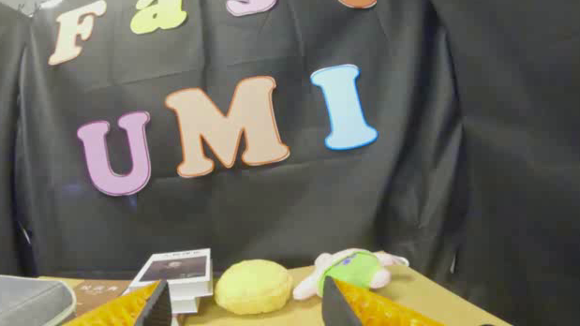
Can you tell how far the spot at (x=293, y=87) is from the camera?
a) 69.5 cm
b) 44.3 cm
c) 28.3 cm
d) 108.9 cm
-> d) 108.9 cm
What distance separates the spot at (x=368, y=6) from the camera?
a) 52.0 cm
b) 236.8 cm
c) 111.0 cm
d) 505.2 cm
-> c) 111.0 cm
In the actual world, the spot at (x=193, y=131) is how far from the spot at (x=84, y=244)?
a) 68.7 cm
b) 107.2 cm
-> a) 68.7 cm
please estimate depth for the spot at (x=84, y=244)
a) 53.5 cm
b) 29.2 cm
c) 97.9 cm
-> c) 97.9 cm
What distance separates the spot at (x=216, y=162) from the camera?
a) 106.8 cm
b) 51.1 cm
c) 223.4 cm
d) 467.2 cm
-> a) 106.8 cm
